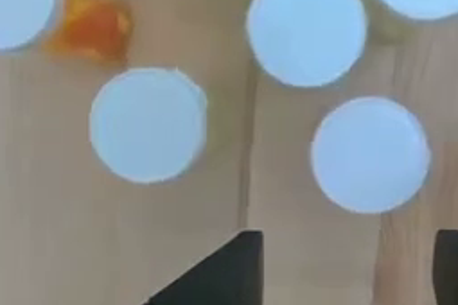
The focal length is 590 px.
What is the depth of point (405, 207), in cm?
19.2
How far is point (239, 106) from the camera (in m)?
0.192
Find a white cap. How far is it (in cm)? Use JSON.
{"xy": [370, 156], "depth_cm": 12.9}
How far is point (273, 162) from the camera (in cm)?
19.3
